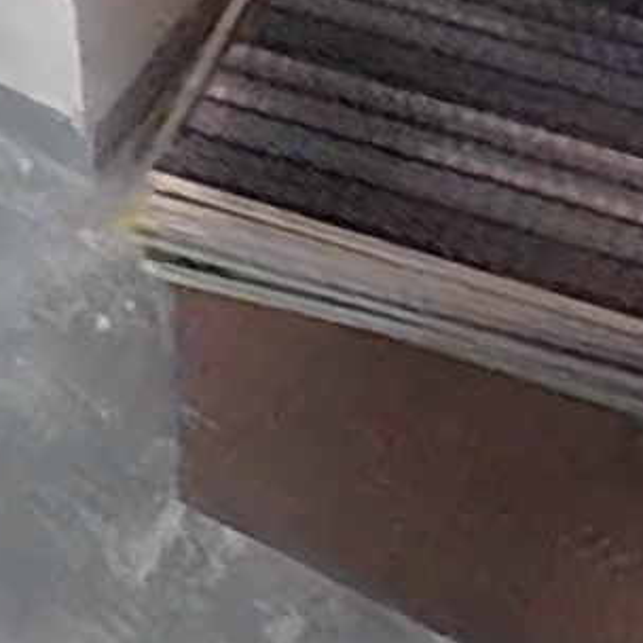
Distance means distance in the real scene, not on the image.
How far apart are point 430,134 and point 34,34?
3.492 feet

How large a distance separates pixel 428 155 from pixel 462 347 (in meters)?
0.102

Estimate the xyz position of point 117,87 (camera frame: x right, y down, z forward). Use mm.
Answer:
(-260, -298, 1676)

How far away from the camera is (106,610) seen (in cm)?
151.4

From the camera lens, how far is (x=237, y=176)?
67.4 cm

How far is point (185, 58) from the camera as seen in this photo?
1734 millimetres

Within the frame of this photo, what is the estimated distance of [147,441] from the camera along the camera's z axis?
162.3 centimetres

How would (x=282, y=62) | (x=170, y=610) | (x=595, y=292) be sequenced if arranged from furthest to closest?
(x=170, y=610) → (x=282, y=62) → (x=595, y=292)

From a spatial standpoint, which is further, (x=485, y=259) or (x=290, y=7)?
(x=290, y=7)

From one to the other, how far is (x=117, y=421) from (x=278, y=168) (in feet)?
3.316

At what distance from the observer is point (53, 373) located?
5.535ft

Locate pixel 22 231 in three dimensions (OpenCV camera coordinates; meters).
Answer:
(-0.410, -0.123, 1.802)

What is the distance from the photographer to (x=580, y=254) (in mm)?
664

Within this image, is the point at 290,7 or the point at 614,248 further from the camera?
the point at 290,7

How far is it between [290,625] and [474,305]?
958mm

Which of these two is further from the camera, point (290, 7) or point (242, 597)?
point (242, 597)

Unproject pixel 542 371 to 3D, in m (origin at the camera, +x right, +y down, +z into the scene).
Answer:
(0.109, 0.024, 0.670)

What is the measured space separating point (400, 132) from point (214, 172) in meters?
0.102

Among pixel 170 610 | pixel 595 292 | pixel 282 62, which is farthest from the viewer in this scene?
pixel 170 610

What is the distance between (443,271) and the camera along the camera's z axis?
655 millimetres

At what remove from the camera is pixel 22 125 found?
184.4 centimetres

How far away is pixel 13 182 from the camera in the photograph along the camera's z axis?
6.005ft

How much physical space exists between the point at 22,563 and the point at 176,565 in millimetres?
179
